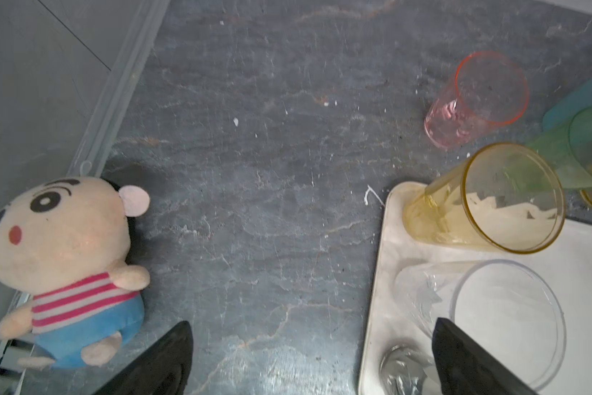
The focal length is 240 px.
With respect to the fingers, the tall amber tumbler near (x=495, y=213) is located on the right.
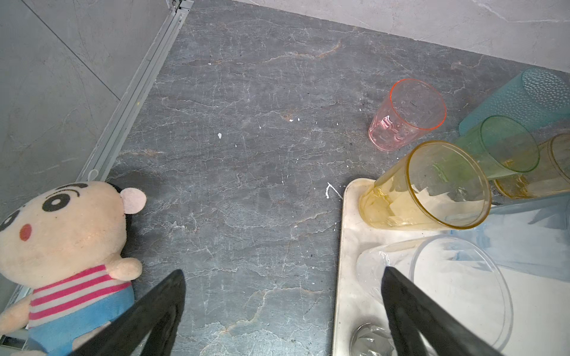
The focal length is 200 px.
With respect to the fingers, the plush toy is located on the left.
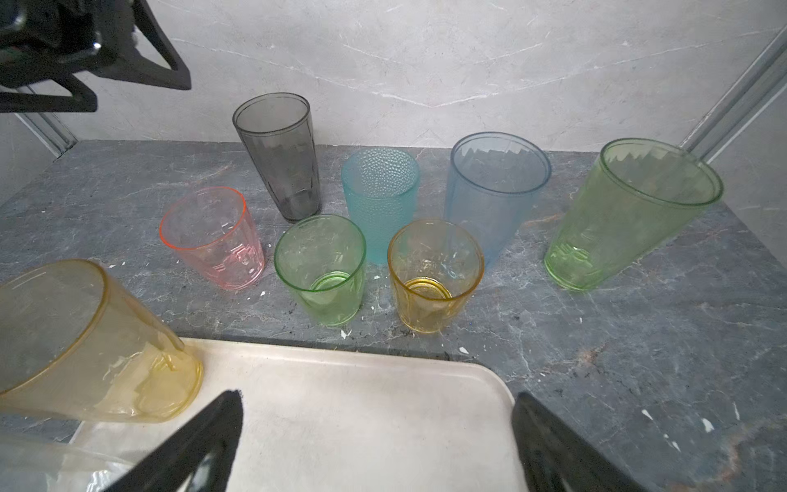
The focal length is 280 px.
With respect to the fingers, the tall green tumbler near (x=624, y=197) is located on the right.
